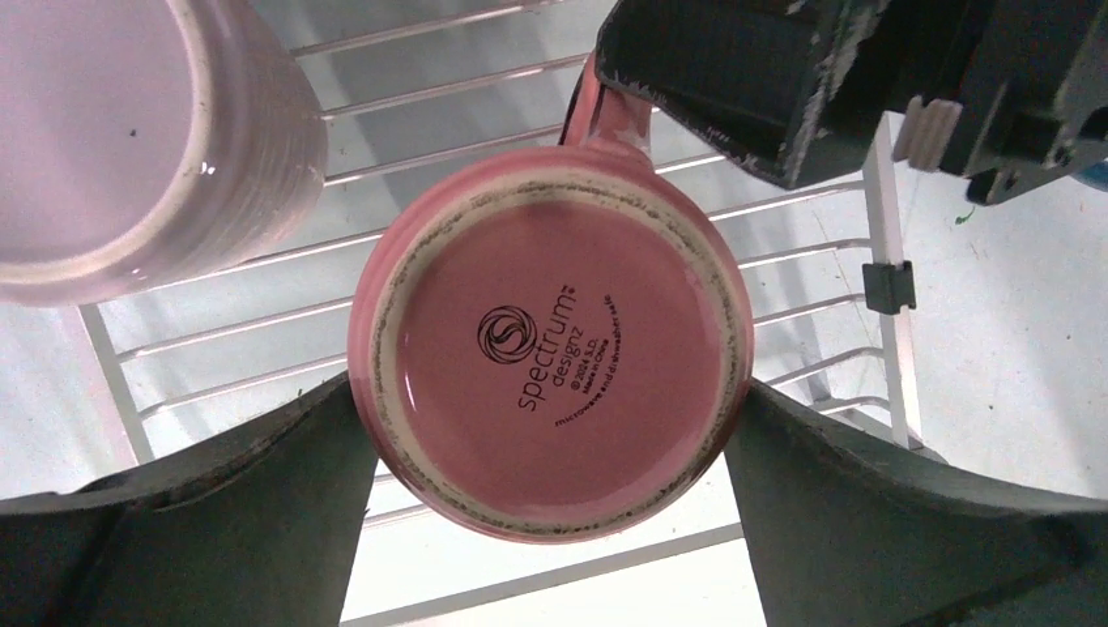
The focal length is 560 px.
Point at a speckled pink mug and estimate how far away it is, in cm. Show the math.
Location: (552, 340)
Edge pixels: (393, 471), (707, 221)
Apparent span = sqrt((707 - 393)^2 + (471 - 221)^2) = 401 px
Physical span ≈ 8.0 cm
Depth = focal length * physical span / apparent span = 560 * 8.0 / 401 = 11.2 cm
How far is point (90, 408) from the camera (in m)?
0.266
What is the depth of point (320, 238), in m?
0.261
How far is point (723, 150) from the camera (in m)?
0.098
